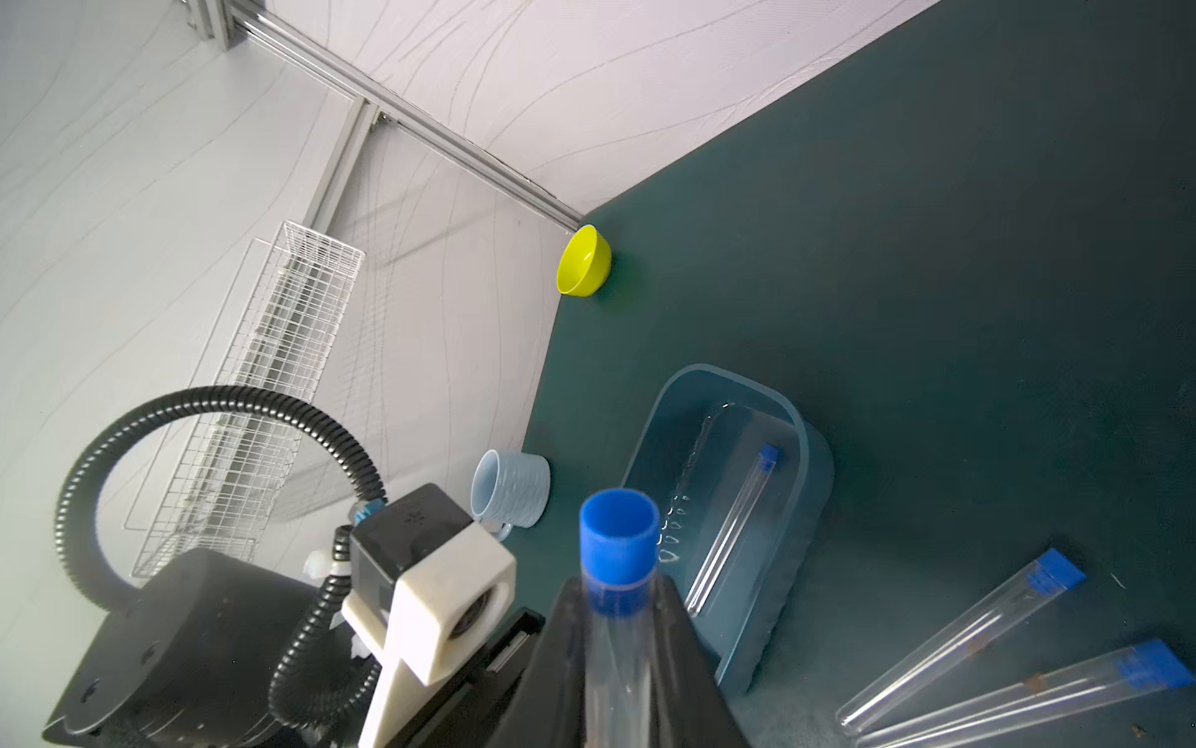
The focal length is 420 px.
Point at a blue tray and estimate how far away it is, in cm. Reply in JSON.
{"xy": [716, 416], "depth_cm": 42.0}
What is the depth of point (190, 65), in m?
0.54
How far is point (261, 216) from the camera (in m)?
0.58
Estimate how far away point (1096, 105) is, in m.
0.27
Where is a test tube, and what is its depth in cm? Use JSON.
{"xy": [1053, 575], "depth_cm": 21.7}
